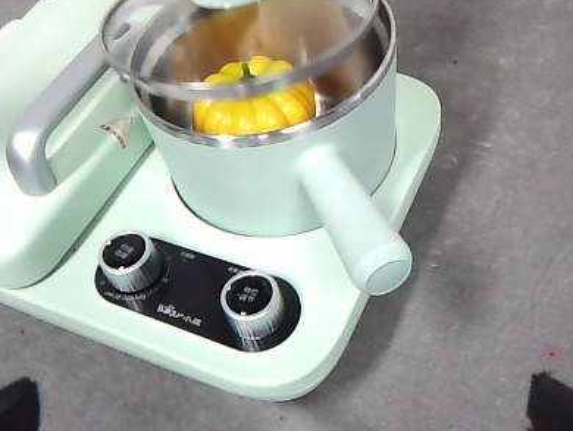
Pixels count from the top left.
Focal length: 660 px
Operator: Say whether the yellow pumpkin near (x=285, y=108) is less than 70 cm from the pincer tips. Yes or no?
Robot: Yes
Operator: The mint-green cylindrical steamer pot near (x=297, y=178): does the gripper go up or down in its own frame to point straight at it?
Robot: Down
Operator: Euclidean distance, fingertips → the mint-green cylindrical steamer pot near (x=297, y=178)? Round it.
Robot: ~25 cm
